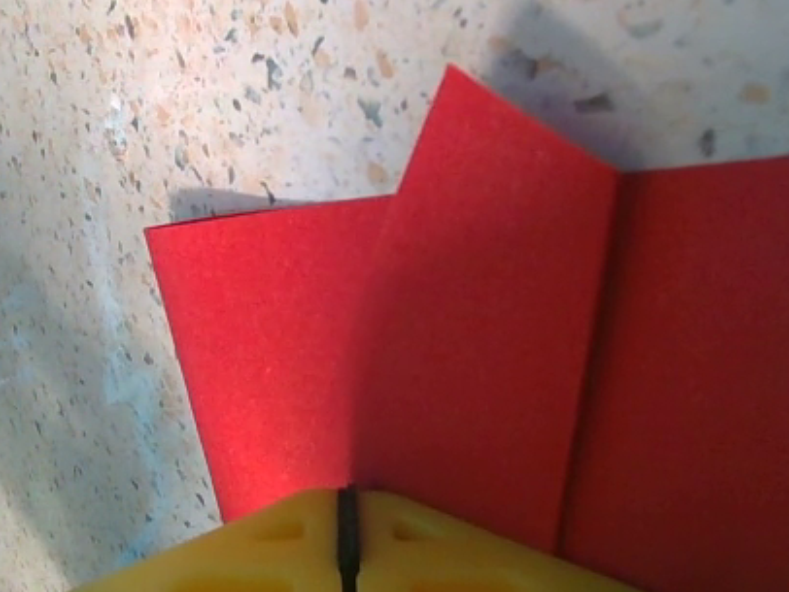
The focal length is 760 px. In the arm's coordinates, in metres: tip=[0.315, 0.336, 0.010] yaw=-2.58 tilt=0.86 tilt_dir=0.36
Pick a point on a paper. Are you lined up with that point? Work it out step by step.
Paper: pixel (492, 319)
Where the gripper would land if it went straight down: (373, 517)
Error right in the image ≈ 0.020 m
Error up in the image ≈ 0.034 m
Image right, in the arm's axes = (cos(yaw), sin(yaw)) = (cos(-2.58), sin(-2.58)) = (-0.846, -0.533)
Image up, in the arm's axes = (-sin(yaw), cos(yaw)) = (0.533, -0.846)
Move = error right × image right + error up × image up = 0.020 × (-0.846, -0.533) + 0.034 × (0.533, -0.846) = (0.001, -0.039) m
Goal = tip + move = (0.315, 0.336) + (0.001, -0.039) = (0.316, 0.297) m
Length of the move = √(0.001² + (-0.039)²) = 0.039 m
Lined up (within 0.02 m)? 0.039 ≥ 0.02, so no
